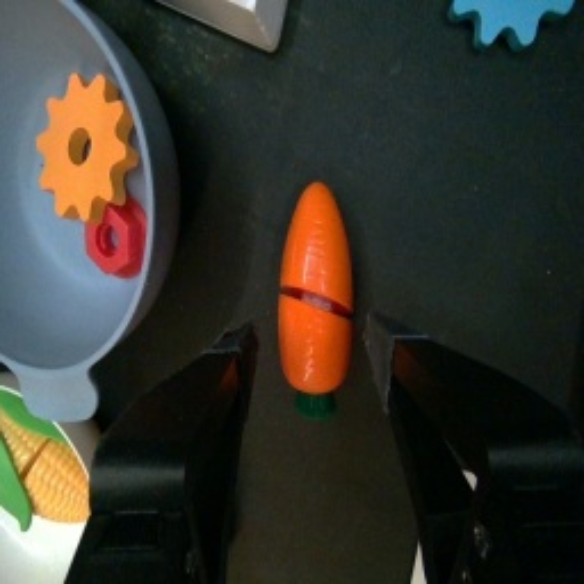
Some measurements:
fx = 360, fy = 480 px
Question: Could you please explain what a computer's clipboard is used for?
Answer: A clipboard temporarily holds copied or cut content so that it can be pasted elsewhere.

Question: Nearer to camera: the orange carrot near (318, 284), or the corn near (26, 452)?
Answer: the orange carrot

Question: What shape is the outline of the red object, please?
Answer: The red object has a hexagonal outline, with a hole through it.

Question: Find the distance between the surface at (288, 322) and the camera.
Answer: 6.3 inches

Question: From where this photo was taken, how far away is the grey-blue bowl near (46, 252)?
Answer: 7.7 inches

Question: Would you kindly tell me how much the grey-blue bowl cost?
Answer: I'm sorry, but I can't tell the bowl's price from the photo.

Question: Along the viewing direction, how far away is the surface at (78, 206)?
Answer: 6.6 inches

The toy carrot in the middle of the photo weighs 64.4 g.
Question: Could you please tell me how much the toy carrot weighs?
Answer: The toy carrot weighs 64.4 g.

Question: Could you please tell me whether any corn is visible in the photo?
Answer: Yes, at the lower left.

